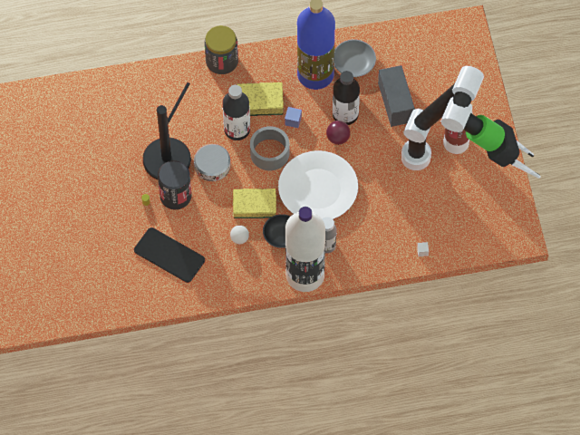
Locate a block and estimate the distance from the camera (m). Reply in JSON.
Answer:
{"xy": [293, 117], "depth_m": 5.588}

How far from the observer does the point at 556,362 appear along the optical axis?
244.50 inches

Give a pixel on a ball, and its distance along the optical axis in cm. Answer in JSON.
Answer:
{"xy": [338, 132], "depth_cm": 554.4}

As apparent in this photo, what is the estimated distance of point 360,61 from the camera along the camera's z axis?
568.9cm

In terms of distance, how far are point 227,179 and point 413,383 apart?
3.098 feet

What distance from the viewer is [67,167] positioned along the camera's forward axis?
18.265 ft

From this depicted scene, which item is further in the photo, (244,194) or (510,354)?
(510,354)

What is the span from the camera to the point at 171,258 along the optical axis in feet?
17.875

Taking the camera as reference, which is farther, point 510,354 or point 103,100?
point 510,354

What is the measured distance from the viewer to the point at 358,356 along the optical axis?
622.1 cm

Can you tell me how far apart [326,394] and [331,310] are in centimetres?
24.1

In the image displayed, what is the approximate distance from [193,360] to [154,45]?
0.967m

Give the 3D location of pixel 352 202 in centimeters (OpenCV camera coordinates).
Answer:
(14.3, -3.5, 550.0)

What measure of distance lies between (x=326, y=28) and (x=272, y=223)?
1.525 feet

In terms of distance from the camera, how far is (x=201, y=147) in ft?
18.220

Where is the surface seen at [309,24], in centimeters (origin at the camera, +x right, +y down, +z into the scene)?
(4.5, -44.0, 543.6)

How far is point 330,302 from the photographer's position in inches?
247.75

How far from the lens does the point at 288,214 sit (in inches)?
216.85
